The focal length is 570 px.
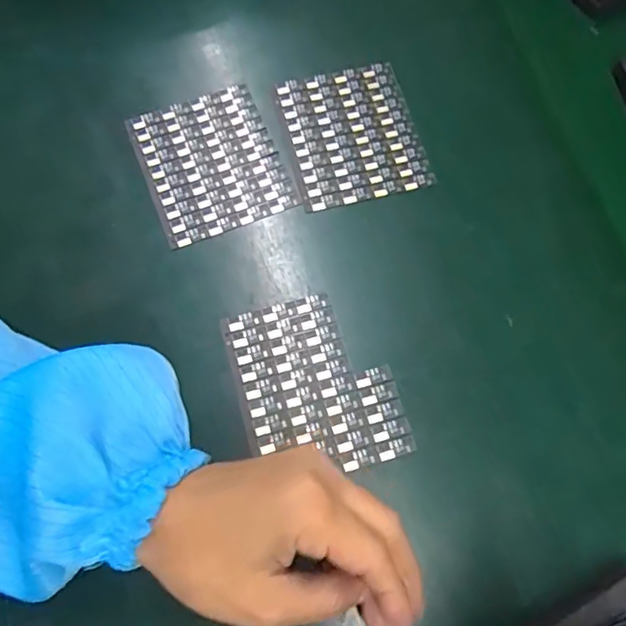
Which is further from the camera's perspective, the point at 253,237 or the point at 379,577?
the point at 253,237

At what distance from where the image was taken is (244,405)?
0.308 m

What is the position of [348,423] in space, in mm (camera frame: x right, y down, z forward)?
(19, 59, 306)

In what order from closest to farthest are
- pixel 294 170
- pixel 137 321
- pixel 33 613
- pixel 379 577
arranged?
pixel 379 577, pixel 33 613, pixel 137 321, pixel 294 170

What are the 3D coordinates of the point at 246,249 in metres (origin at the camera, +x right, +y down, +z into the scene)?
(-0.039, -0.038, 0.339)

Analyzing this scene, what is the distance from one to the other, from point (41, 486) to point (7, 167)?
0.229m

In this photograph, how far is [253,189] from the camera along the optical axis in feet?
1.160

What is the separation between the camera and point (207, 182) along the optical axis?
35.3cm

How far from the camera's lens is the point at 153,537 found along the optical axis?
231mm

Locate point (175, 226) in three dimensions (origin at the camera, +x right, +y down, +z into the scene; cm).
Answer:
(-8.3, -5.2, 34.3)

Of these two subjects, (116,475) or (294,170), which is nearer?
(116,475)

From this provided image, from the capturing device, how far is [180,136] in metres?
0.363

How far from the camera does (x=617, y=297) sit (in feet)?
1.084

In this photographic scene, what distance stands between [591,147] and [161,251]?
0.906 feet

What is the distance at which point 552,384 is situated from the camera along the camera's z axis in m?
0.314

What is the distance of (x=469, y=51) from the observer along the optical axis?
0.384m

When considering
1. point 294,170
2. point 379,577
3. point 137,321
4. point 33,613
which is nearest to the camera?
point 379,577

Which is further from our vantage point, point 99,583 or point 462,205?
point 462,205

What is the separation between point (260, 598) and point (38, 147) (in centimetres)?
30.3

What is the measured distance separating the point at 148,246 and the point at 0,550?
17.4 centimetres

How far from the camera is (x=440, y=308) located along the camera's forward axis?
32.8 centimetres

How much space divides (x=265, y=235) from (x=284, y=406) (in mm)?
103

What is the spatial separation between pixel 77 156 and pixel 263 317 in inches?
6.36
